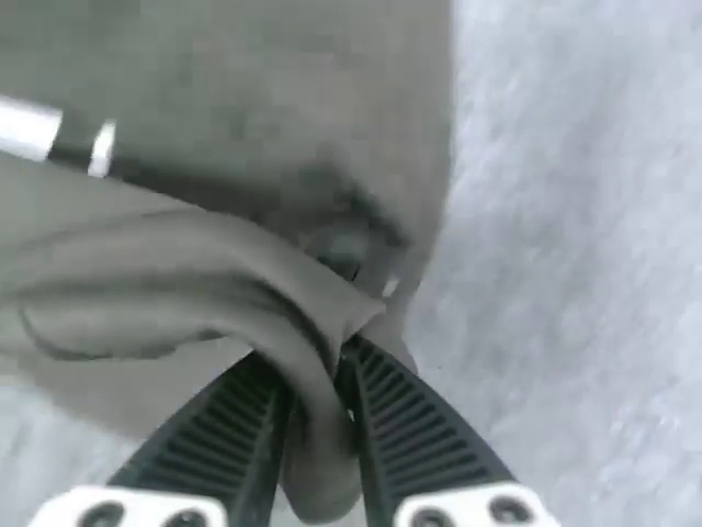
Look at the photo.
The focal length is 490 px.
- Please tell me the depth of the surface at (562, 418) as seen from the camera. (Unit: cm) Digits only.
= 23.7
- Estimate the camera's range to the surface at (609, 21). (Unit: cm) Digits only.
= 20.1
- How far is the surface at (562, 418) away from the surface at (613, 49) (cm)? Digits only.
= 16.5
